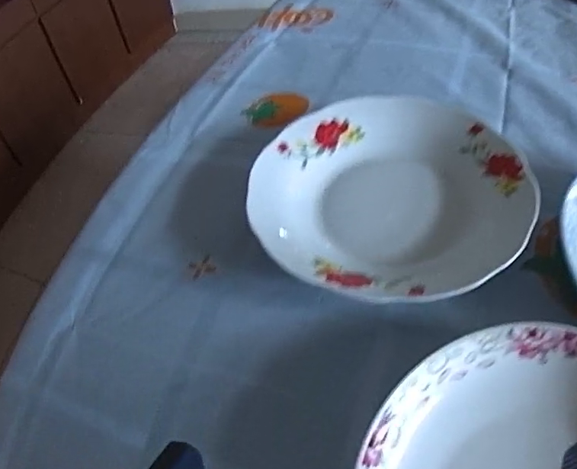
Give an estimate of the distance between the spot at pixel (0, 308) and the spot at pixel (141, 4). In cm, please. 159.6 cm.
Let me know whether the spot at pixel (210, 69) is farther from the camera than 80 cm. Yes or no? No.
hey which is further back, the spot at pixel (437, 307) or the spot at pixel (18, 310) The spot at pixel (18, 310).
Of the spot at pixel (141, 4) and the spot at pixel (467, 399), which one is farther from the camera? The spot at pixel (141, 4).
The spot at pixel (517, 110) is how far from the camera? In cm, please. 35.4 cm.
From this vantage point, how far off is the spot at pixel (0, 308)? In cm, please. 141.8 cm.
